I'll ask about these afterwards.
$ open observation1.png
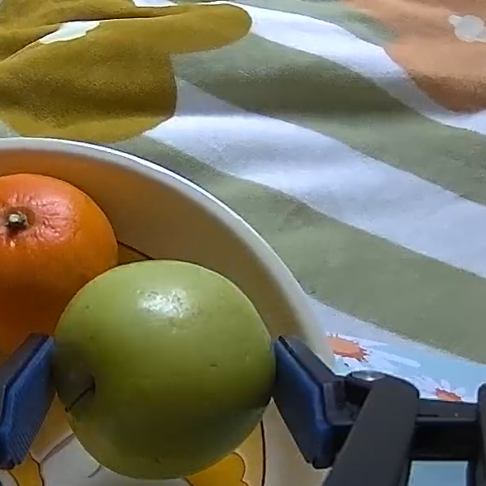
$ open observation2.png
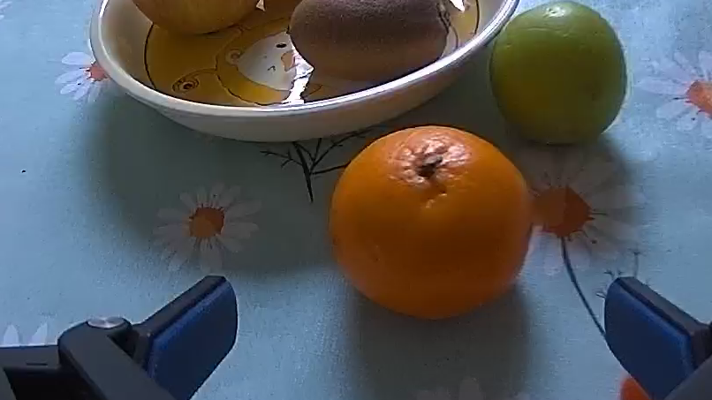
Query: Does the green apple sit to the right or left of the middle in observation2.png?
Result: Right.
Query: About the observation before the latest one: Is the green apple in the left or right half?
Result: Left.
